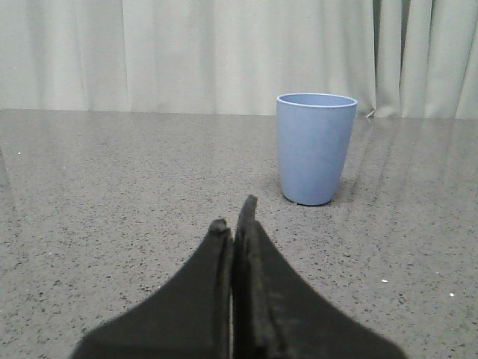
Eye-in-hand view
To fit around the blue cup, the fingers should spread 0.069 m.
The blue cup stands 0.105 m high.
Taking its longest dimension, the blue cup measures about 0.123 m.
